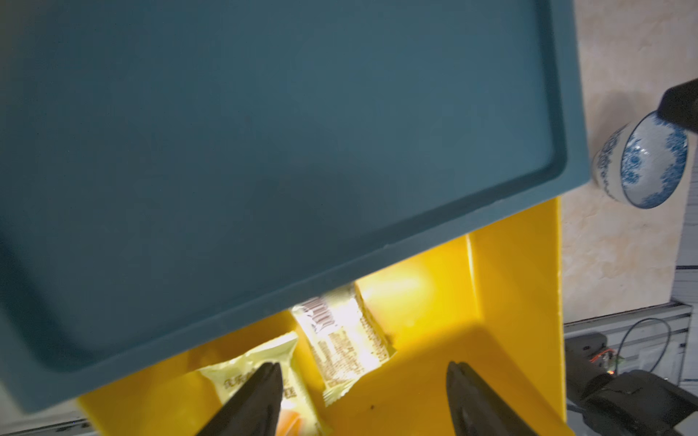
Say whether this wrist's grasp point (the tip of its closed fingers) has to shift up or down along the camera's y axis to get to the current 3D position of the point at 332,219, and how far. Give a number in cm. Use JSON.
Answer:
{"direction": "up", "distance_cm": 5.3}

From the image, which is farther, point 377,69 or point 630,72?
point 630,72

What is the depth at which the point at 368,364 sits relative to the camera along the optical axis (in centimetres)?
14.6

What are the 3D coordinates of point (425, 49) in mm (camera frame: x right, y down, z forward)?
(21, -50, 73)

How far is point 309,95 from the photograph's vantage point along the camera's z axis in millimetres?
68

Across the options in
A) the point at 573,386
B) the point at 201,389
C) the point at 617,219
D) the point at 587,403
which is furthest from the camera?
the point at 617,219

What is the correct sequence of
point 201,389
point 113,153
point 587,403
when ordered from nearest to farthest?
point 113,153
point 201,389
point 587,403

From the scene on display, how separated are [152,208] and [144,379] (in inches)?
2.96

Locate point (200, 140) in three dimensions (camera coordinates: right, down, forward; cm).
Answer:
(-4.1, -2.2, 6.4)

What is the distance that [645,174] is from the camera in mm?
349

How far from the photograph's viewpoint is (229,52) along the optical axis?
0.205ft

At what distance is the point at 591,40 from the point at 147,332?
0.53 metres

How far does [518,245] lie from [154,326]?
15.1 cm

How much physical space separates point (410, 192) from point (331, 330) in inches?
3.69

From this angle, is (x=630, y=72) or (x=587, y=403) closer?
(x=587, y=403)

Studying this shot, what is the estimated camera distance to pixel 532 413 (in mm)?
141

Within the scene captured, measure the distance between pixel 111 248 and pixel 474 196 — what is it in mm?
106

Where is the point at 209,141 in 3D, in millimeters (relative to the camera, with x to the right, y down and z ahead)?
(-39, -22, 64)

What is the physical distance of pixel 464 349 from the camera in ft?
0.57

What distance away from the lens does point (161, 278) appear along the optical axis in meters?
0.07

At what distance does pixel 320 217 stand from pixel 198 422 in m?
0.12

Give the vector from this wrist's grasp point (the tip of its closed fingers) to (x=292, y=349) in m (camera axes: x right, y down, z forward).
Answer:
(-0.036, 0.012, 0.040)

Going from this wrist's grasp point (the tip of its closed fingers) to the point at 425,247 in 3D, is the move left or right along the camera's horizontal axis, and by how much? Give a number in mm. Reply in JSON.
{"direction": "right", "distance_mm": 22}

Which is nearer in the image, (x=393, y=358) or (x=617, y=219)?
(x=393, y=358)

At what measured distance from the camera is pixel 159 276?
6.6cm

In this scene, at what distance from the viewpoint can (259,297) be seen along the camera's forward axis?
7.1 centimetres

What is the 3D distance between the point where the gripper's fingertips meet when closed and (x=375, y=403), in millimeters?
102
